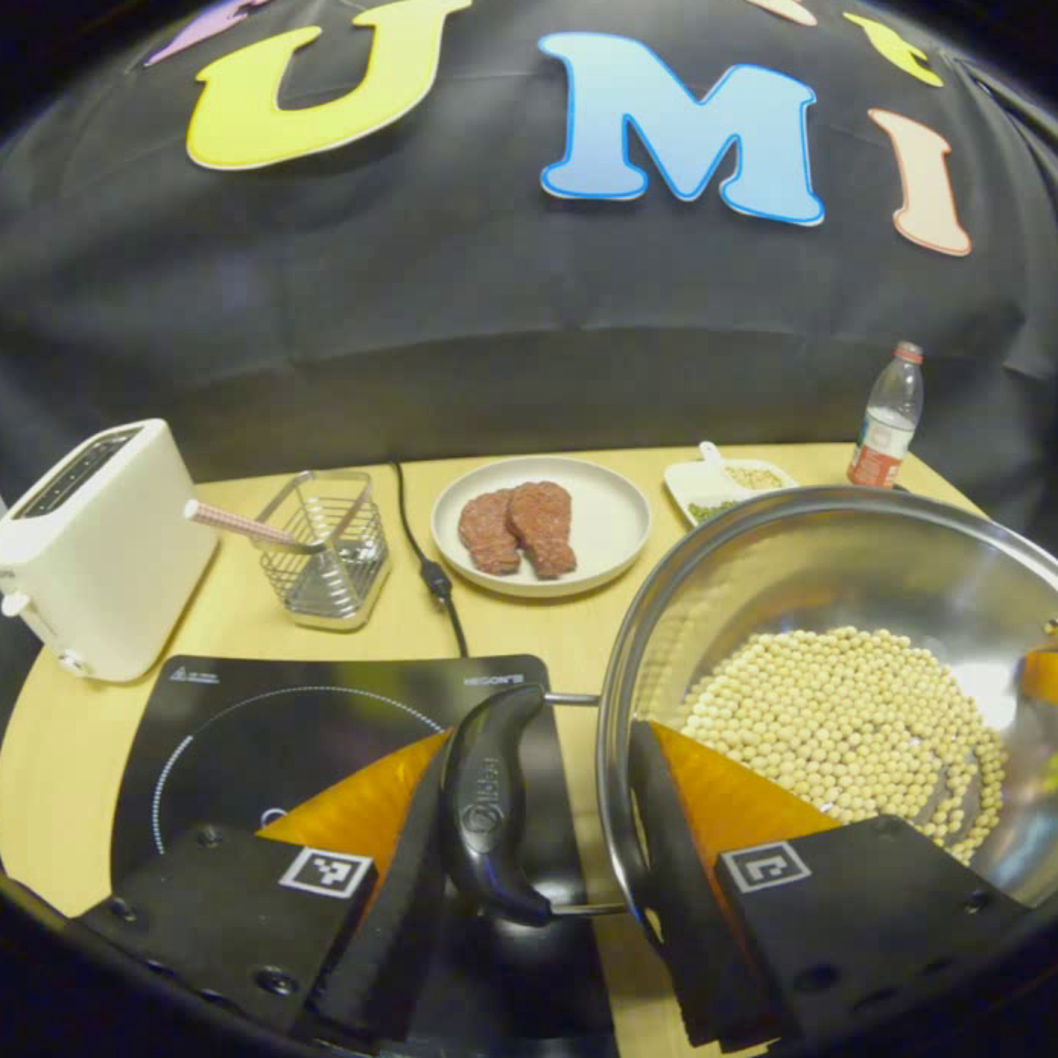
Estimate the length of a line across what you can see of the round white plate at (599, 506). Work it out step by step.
Physical span ≈ 22.3 cm
Opposite edges: (430, 528), (649, 528)
Apparent span = 649 - 430 = 219 px
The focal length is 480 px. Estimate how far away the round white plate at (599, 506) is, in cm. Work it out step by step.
Distance = focal length × physical span / apparent span = 480 × 22.3 / 219 = 48.9 cm
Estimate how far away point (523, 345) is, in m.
0.54
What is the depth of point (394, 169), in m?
0.39
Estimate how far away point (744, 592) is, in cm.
20.2
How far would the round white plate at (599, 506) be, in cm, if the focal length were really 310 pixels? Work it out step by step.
Distance = focal length × physical span / apparent span = 310 × 22.3 / 219 = 31.6 cm
